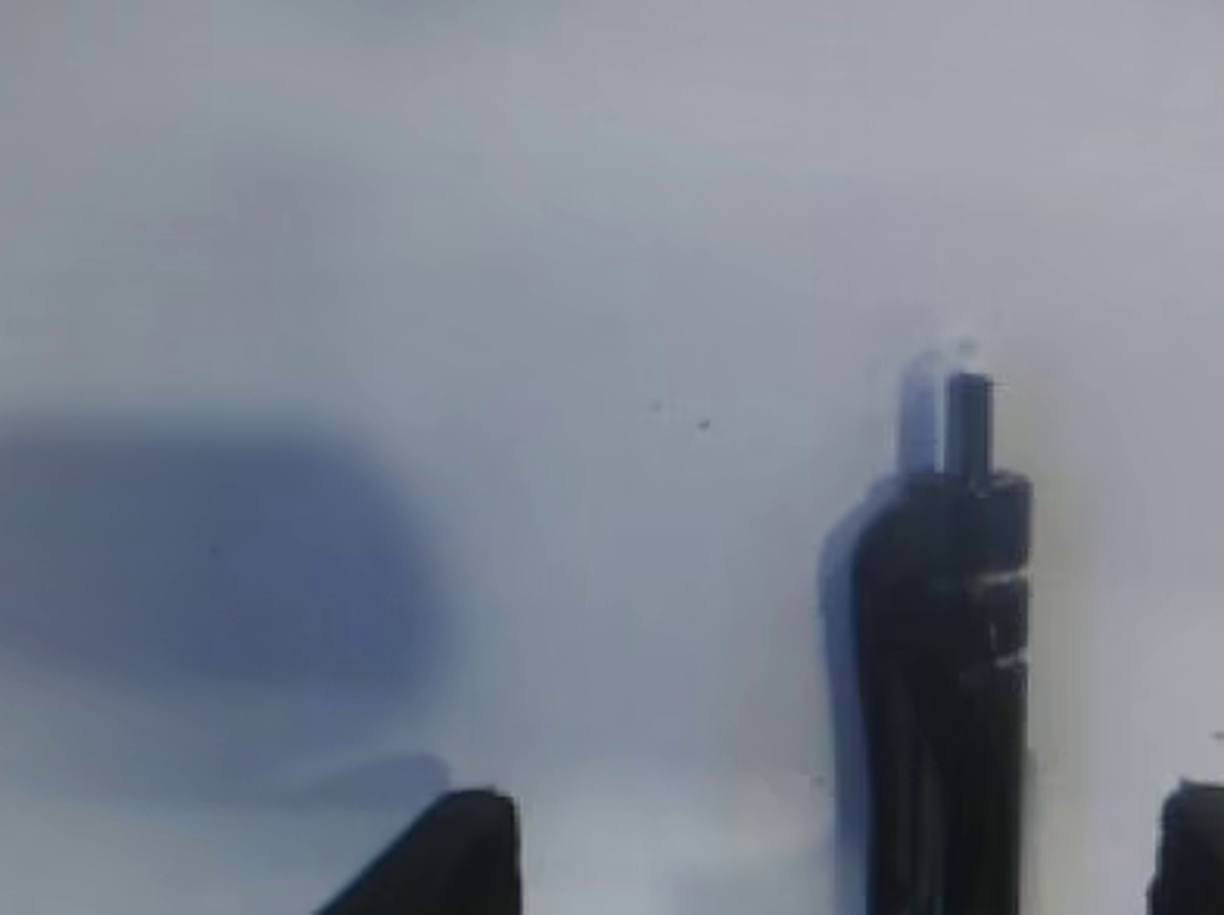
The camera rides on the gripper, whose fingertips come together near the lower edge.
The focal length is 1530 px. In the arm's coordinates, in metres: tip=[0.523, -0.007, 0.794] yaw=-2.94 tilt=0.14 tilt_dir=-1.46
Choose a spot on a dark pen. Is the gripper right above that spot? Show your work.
Dark pen: at (939, 571)
Spot straight below the gripper: (833, 793)
Error right in the image ≈ 0.009 m
Error up in the image ≈ 0.023 m
Image right, in the arm's axes = (cos(yaw), sin(yaw)) = (cos(-2.94), sin(-2.94)) = (-0.980, -0.200)
Image up, in the arm's axes = (-sin(yaw), cos(yaw)) = (0.200, -0.980)
Move = error right × image right + error up × image up = 0.009 × (-0.980, -0.200) + 0.023 × (0.200, -0.980) = (-0.004, -0.024) m
New position = tip + move = (0.523, -0.007) + (-0.004, -0.024) = (0.519, -0.031) m
Distance to move = √((-0.004)² + (-0.024)²) = 0.024 m
Lined up (within 0.02 m)? 0.024 ≥ 0.02, so no
